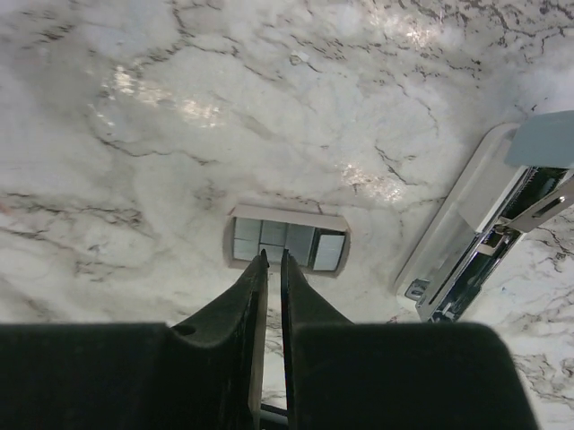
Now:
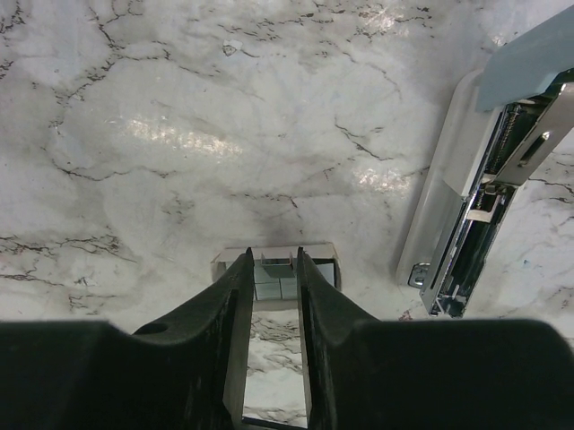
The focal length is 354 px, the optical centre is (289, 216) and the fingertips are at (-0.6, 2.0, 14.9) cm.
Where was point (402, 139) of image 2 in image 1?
[429, 169]
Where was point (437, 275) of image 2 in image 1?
[437, 293]
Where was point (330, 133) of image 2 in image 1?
[368, 153]
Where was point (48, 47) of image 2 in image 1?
[116, 20]
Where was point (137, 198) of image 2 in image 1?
[171, 179]
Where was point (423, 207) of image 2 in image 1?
[434, 232]
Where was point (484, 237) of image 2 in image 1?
[483, 267]
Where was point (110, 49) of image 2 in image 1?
[180, 35]
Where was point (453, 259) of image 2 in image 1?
[454, 282]
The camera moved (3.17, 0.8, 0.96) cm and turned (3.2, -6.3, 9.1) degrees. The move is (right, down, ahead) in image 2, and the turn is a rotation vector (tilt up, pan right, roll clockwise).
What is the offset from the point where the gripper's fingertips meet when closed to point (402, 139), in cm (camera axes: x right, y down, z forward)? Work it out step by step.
In image 1: (429, 169)
Lens distortion: small
Corrected for the turn = (429, 169) rotated by (-3.2, 6.3, -9.1) degrees = (467, 161)
Shift in x = 467 − 402 = 65 px
Pixels from centre = 467 − 289 = 178 px
Depth = (focal length × move right − pixels from centre × move ahead) / shift = (354 × 3.17 − 178 × 0.96) / 65 = (1122.18 − 170.88) / 65 = 951.3 / 65 = 14.6 cm
Right of the camera = (x − centre x) × depth / focal length = (402 − 289) × 14.6 / 354 = 4.7 cm
Down from the camera = (y − centre y) × depth / focal length = (139 − 216) × 14.6 / 354 = -3.2 cm
Offset = (right, down, depth) − fingertips = (4.7, -3.2, 14.6) − (-0.6, 2.0, 14.9) = (5.3, -5.2, -0.3) cm
Between the fingers? no
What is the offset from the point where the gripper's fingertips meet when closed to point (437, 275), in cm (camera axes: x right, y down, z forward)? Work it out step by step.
In image 1: (437, 293)
Lens distortion: small
Corrected for the turn = (437, 293) rotated by (-3.2, 6.3, -9.1) degrees = (500, 289)
Shift in x = 500 − 437 = 63 px
Pixels from centre = 500 − 289 = 211 px
Depth = (focal length × move right − pixels from centre × move ahead) / shift = (354 × 3.17 − 211 × 0.96) / 63 = (1122.18 − 202.56) / 63 = 919.62 / 63 = 14.6 cm
Right of the camera = (x − centre x) × depth / focal length = (437 − 289) × 14.6 / 354 = 6.1 cm
Down from the camera = (y − centre y) × depth / focal length = (275 − 216) × 14.6 / 354 = 2.4 cm
Offset = (right, down, depth) − fingertips = (6.1, 2.4, 14.6) − (-0.6, 2.0, 14.9) = (6.7, 0.4, -0.3) cm
Between the fingers? no
